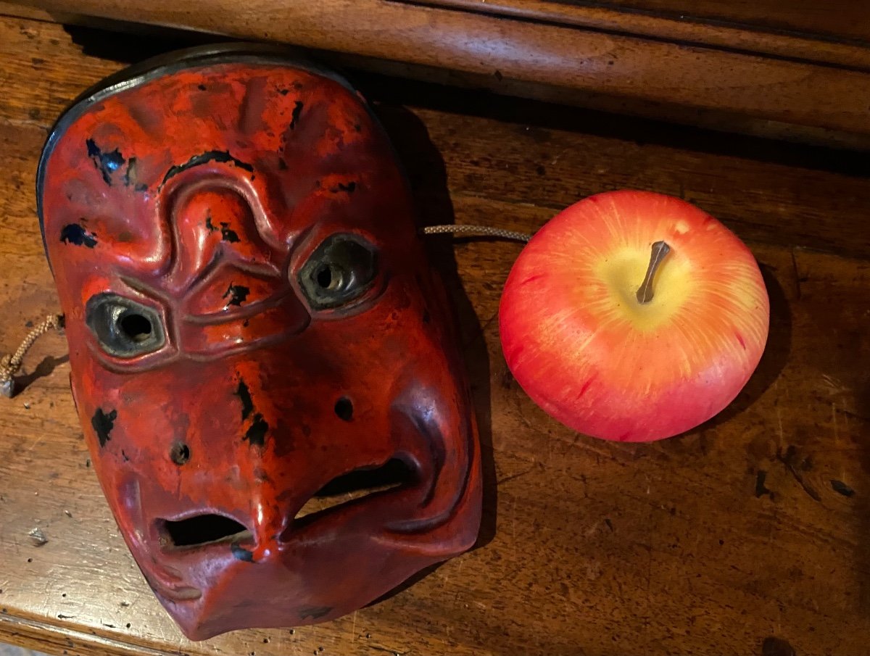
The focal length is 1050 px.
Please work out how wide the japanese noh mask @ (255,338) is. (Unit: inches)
Approx. 4.5 in

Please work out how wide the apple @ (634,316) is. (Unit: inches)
Approx. 3.1 in

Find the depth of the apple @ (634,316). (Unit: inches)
Approx. 12.9 in

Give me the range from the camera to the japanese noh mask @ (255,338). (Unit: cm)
Approx. 31.0 cm

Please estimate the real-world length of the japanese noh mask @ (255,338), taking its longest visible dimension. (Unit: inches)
Approx. 7.0 in

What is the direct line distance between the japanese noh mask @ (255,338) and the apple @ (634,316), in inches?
Approx. 4.6 in

